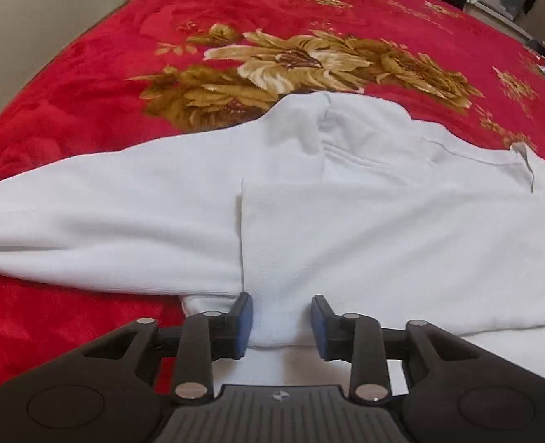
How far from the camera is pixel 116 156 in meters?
0.213

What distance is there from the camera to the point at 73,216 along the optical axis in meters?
0.169

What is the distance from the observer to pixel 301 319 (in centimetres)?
15.7

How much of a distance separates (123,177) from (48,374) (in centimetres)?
17.1

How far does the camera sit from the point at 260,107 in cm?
28.2

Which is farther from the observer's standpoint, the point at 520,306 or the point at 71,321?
the point at 520,306

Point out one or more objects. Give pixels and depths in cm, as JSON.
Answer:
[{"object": "white shirt", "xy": [333, 215], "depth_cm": 18.7}, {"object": "red floral blanket", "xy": [85, 88], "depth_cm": 26.9}]

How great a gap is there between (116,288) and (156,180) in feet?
0.269

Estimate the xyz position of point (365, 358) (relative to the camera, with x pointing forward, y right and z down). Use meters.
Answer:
(0.074, 0.025, 0.037)

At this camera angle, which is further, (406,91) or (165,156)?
(406,91)

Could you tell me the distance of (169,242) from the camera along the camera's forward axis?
175 millimetres

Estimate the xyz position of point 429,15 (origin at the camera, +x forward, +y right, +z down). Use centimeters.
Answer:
(70.7, 48.1, -64.7)

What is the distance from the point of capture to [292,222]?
18.2cm

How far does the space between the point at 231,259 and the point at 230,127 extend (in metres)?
0.135

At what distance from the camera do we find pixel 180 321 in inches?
6.31

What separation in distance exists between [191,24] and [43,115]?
10.45 inches

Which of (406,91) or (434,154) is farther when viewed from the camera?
(406,91)

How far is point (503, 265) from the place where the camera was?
19.5 cm
